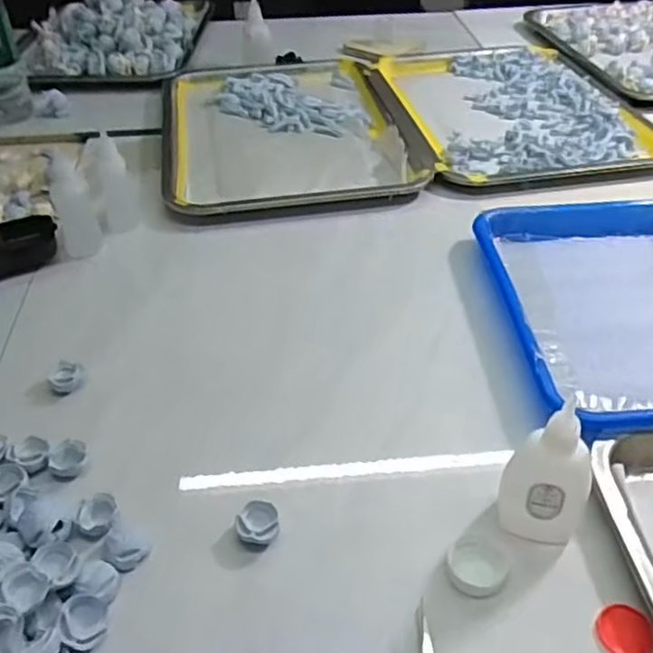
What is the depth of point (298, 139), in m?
0.74
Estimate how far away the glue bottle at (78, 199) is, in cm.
56.6
